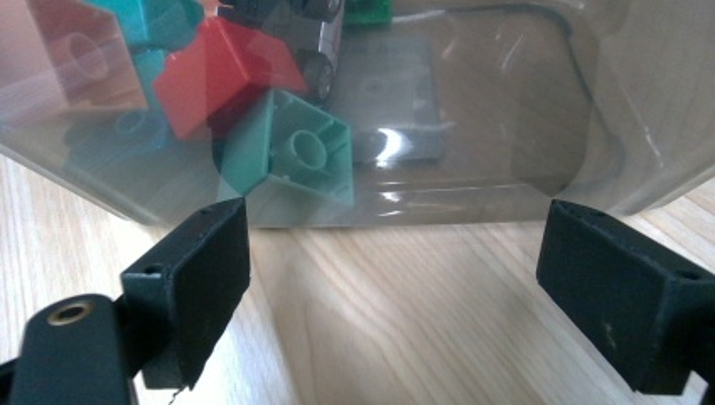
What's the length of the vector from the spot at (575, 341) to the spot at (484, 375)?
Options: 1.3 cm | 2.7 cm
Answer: 2.7 cm
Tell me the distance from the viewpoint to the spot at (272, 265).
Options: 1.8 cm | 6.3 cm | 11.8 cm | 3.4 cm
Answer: 11.8 cm
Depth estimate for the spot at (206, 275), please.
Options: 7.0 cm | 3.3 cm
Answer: 7.0 cm
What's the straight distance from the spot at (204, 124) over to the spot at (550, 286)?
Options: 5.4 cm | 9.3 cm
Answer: 9.3 cm
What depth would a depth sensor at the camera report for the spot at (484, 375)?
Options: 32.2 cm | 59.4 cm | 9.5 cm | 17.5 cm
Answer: 9.5 cm
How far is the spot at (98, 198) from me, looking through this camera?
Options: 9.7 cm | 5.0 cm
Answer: 9.7 cm
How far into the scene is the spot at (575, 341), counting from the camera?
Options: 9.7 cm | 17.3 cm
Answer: 9.7 cm
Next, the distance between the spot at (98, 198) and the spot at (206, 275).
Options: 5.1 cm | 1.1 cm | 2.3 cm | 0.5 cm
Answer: 5.1 cm
